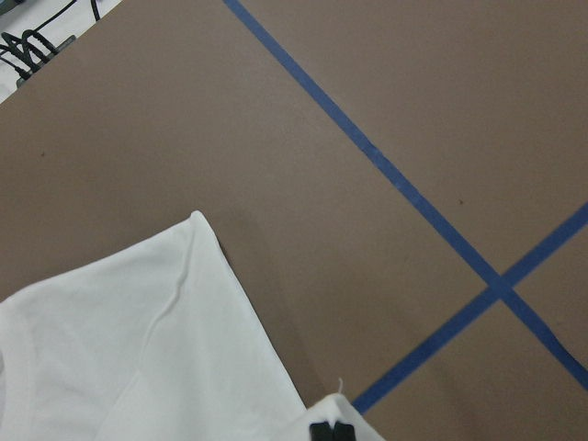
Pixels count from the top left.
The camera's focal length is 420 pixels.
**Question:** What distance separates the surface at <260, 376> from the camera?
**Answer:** About 28.6 centimetres

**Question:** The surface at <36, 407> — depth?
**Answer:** About 32.0 centimetres

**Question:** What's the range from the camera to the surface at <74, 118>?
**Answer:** About 38.0 centimetres

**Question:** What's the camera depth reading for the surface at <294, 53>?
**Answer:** About 35.2 centimetres

